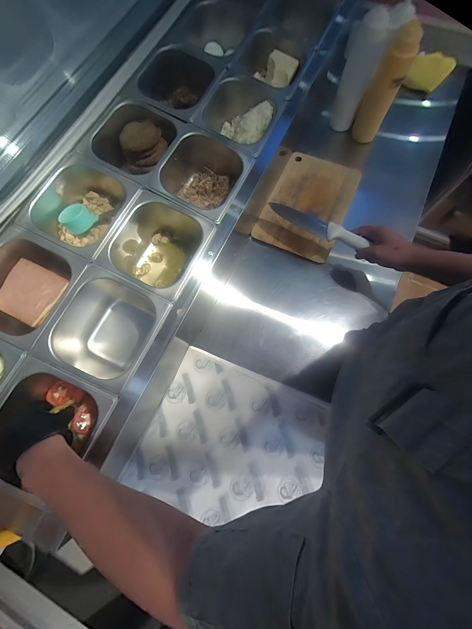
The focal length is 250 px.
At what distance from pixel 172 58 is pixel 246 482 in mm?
922

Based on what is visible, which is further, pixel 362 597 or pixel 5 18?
pixel 5 18

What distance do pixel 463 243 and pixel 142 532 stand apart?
2.039 meters

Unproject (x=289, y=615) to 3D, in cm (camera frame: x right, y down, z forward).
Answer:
(3.6, 20.3, 16.6)

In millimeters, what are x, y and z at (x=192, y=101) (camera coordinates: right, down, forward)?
(-110, -536, 629)

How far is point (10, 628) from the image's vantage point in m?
0.399

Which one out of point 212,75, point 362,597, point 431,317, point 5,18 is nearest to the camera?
point 362,597

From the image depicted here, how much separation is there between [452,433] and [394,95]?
781 mm

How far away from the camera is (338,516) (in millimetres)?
195

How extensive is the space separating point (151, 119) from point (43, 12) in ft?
0.718

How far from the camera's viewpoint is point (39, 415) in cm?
37.1

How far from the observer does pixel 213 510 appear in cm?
46.8

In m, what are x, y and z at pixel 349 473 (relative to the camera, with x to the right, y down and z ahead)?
(0.101, 0.141, 0.220)

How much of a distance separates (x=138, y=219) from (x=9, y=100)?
26.7 cm

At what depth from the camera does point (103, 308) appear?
50.9 centimetres

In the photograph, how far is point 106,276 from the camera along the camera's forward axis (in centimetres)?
43.5

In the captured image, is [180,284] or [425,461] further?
[180,284]

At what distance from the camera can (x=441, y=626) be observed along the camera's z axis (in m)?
0.114

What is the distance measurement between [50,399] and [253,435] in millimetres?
385

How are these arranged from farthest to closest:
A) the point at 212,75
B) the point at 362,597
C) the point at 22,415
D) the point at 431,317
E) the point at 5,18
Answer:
the point at 212,75
the point at 5,18
the point at 22,415
the point at 431,317
the point at 362,597

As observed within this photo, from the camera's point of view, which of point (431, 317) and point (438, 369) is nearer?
point (438, 369)

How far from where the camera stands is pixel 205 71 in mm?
579

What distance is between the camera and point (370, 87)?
0.617 m
